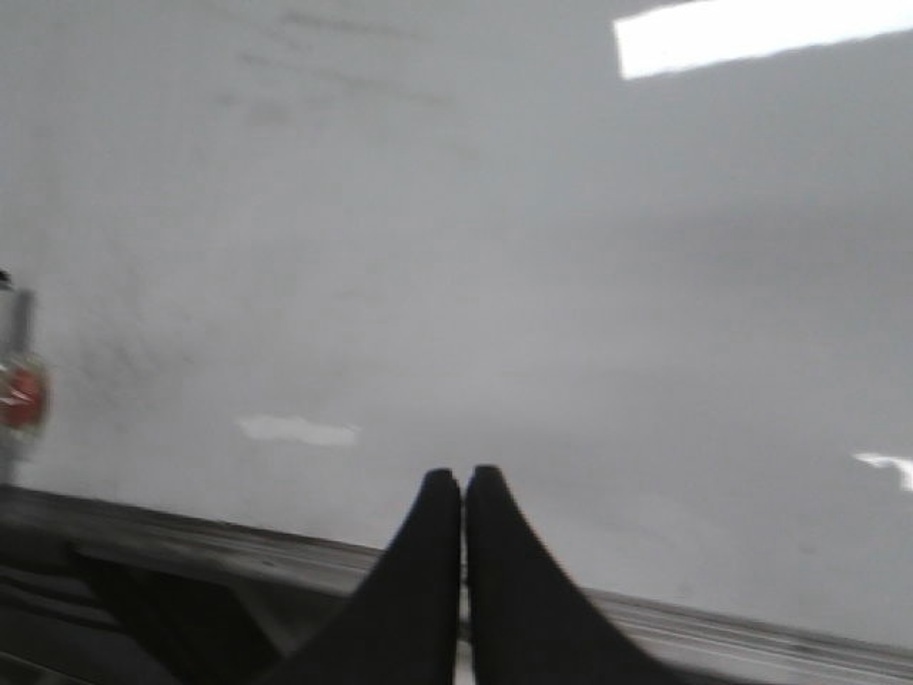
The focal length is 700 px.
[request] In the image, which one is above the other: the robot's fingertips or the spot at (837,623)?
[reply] The robot's fingertips appear above the spot at (837,623) in the image.
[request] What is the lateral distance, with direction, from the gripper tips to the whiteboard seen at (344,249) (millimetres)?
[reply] Looks like 46 millimetres to the left.
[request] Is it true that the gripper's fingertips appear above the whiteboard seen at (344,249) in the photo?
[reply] No.
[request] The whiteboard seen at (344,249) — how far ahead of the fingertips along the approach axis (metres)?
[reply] That'd be 0.180 metres.
